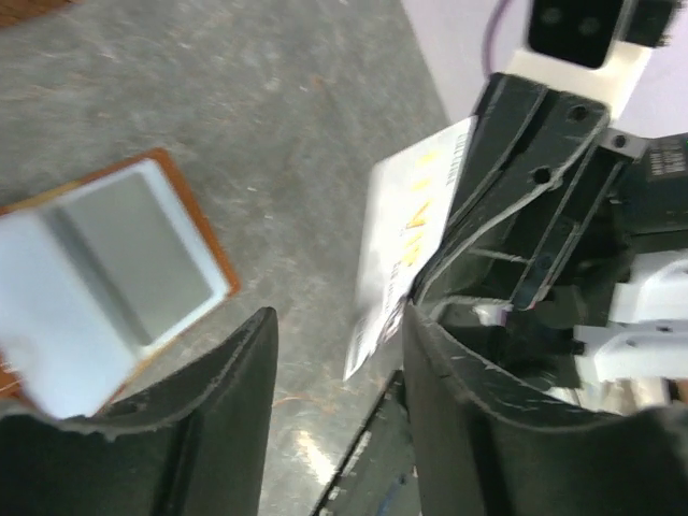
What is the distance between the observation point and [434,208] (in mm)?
157

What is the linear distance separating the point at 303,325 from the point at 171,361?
0.374ft

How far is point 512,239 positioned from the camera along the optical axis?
0.737 ft

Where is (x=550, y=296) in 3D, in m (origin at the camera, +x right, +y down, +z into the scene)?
(0.147, 0.027, 0.329)

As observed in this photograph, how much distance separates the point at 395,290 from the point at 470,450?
0.10 m

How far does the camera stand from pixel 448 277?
0.19m

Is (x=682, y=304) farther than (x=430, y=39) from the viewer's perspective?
No

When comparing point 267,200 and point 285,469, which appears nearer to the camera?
point 285,469

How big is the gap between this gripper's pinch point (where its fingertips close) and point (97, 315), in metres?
0.15

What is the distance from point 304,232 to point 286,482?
187 millimetres

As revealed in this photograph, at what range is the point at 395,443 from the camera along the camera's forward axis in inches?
16.72

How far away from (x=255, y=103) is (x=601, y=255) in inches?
10.74

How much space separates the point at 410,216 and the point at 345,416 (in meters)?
0.28

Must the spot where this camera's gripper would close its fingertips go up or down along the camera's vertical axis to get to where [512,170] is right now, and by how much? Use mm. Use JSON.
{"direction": "up", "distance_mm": 57}

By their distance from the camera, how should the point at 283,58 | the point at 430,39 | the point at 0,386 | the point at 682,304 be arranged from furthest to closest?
1. the point at 430,39
2. the point at 283,58
3. the point at 682,304
4. the point at 0,386

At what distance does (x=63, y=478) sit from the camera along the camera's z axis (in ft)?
0.14

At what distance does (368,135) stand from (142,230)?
27.7 centimetres

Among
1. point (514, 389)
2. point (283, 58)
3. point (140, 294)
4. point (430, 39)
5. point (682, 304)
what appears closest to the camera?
point (514, 389)

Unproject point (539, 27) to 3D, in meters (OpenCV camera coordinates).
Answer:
(0.092, -0.109, 0.219)

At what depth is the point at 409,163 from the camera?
0.13 m

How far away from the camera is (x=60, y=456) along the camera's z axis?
0.04 m

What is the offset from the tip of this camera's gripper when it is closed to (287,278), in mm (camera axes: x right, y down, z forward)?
(-42, -3, 208)

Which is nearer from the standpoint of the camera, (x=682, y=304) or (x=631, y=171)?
(x=631, y=171)

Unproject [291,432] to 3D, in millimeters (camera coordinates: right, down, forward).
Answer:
(-38, 126, 335)

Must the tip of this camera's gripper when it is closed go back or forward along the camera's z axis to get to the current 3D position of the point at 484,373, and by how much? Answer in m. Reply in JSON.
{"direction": "back", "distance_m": 0.059}

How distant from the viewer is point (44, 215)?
0.23 metres

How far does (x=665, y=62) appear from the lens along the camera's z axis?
20.96 inches
